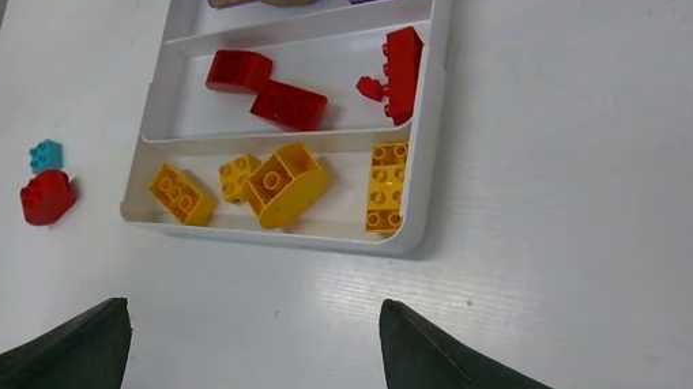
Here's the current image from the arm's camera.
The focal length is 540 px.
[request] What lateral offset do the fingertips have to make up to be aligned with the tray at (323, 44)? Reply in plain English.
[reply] The left/right displacement of the tray at (323, 44) relative to the tool tip is 4.5 centimetres to the right.
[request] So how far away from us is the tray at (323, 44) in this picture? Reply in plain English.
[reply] From the lens, the tray at (323, 44) is about 44.1 centimetres away.
